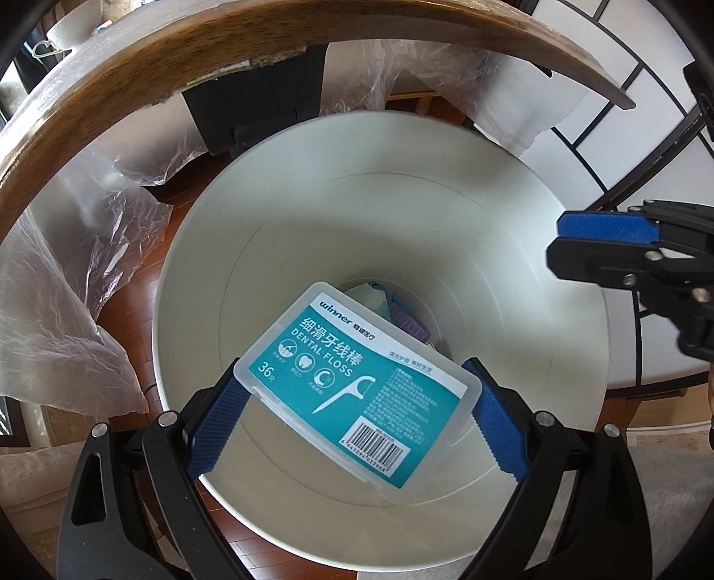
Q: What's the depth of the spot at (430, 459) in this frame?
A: 7.3 centimetres
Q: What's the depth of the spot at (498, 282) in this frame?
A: 22.4 centimetres
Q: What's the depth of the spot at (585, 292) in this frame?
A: 14.3 centimetres
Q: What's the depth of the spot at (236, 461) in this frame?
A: 11.1 centimetres
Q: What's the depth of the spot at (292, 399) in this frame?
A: 8.3 centimetres
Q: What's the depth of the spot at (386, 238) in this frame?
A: 25.7 centimetres
